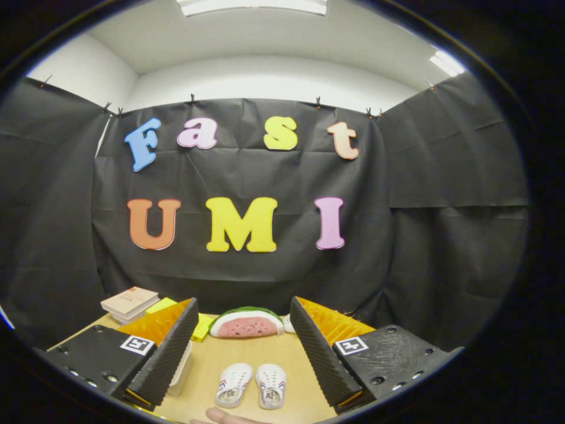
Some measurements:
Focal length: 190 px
Not the pixel distance, the real one: how far is point x=214, y=209 from point x=231, y=335? Answer in cm. That's roughly 66.4 centimeters.
Not the pixel distance, the real one: how far is point x=357, y=200 from point x=407, y=163? Answer in cm. That's roughly 41.7 centimeters.
Not the pixel distance, the real one: how far is point x=97, y=211 from point x=351, y=92? Answer in cm. That's roughly 204.1 centimeters.
How far does point x=351, y=92 lie from the point of view of this shot? Answer in cm. It's about 114.2 centimeters away.
what depth is point x=231, y=335 at
Answer in cm. Roughly 55.0 centimeters from the viewpoint.
